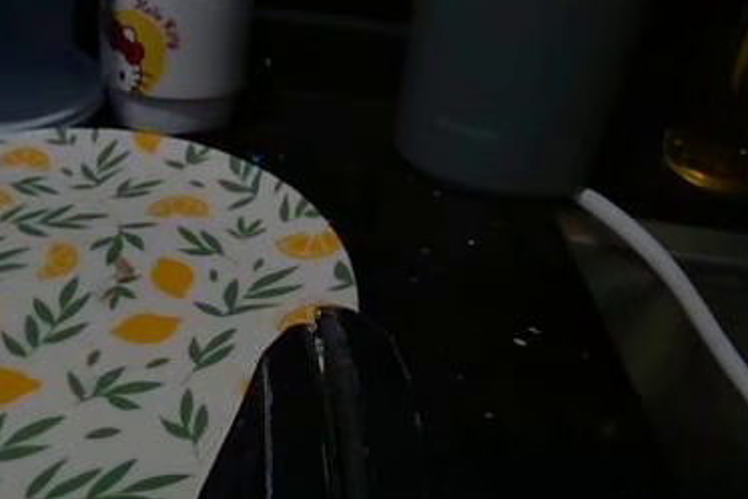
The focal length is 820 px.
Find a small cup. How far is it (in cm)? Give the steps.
Pixel: (173, 23)
Edges: (101, 49), (245, 49)
Size in pixels = 245 - 101 = 144 px
True size ≈ 7.7 cm
Depth = focal length * true size / size in pixels = 820 * 7.7 / 144 = 43.8 cm
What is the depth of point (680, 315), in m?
0.425
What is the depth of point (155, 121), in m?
0.440
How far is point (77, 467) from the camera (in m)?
0.194
